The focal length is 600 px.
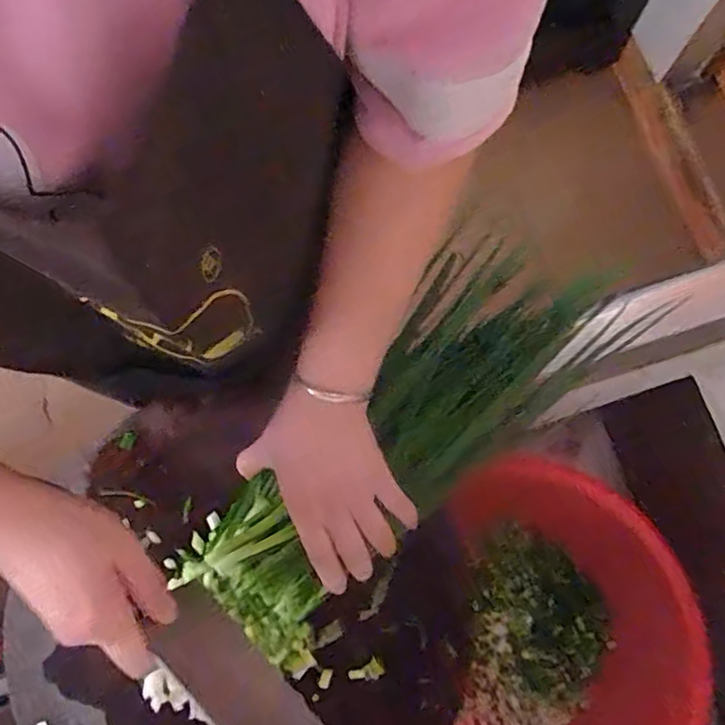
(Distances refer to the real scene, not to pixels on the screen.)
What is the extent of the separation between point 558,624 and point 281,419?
0.494 meters

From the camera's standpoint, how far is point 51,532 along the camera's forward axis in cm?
32.8

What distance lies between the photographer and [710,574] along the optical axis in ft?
1.941

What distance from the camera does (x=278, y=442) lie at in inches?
16.98

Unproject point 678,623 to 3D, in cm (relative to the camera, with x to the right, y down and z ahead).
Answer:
(33.1, 27.2, 62.6)

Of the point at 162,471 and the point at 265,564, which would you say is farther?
the point at 162,471

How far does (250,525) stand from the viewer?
1.449 feet

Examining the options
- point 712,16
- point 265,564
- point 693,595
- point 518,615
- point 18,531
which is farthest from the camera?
point 712,16

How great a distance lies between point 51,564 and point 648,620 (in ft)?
1.985

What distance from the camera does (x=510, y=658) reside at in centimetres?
73.1

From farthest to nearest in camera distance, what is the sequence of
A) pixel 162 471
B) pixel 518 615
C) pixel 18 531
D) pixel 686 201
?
pixel 686 201
pixel 518 615
pixel 162 471
pixel 18 531

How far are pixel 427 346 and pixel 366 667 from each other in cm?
25.2

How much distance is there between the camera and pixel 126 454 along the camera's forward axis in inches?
19.00

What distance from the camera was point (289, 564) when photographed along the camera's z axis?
433 mm

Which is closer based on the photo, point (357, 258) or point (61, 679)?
point (357, 258)

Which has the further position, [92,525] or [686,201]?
[686,201]

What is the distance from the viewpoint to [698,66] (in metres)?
1.385

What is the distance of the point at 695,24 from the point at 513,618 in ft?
4.112

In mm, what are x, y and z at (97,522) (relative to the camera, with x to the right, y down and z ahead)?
(-150, 91, 339)

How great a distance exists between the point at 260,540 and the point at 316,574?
0.047 m

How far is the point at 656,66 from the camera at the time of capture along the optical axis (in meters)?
1.400

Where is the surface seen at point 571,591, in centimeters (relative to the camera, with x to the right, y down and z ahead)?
(25.1, 27.4, 71.8)

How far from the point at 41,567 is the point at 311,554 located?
0.174 m
